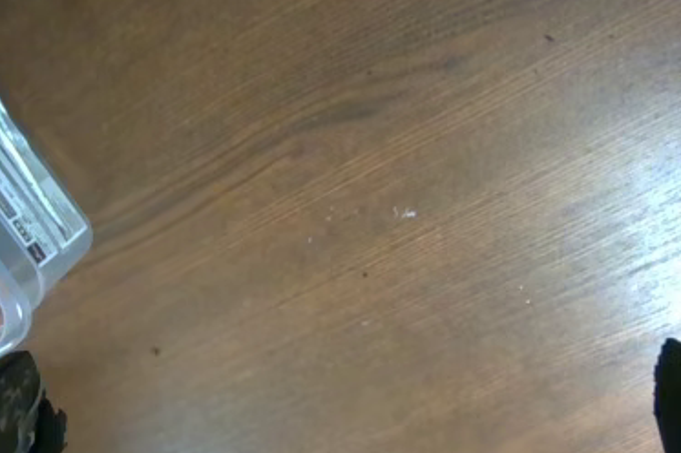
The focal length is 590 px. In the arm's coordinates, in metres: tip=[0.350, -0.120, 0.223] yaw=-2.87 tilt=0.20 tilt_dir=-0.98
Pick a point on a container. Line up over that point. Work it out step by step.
Container: at (22, 232)
Spot straight below the gripper: (354, 129)
Gap right in the image ≈ -0.155 m
Gap up in the image ≈ -0.042 m
Image right, in the arm's axes = (cos(yaw), sin(yaw)) = (cos(-2.87), sin(-2.87)) = (-0.963, -0.268)
Image up, in the arm's axes = (-sin(yaw), cos(yaw)) = (0.268, -0.963)
Move = gap right × image right + gap up × image up = -0.155 × (-0.963, -0.268) + (-0.042) × (0.268, -0.963) = (0.138, 0.082) m
Goal = tip + move = (0.350, -0.120) + (0.138, 0.082) = (0.488, -0.038) m
Length of the move = √(0.138² + 0.082²) = 0.161 m
Already lined up (within 0.02 m)? 0.161 ≥ 0.02, so no
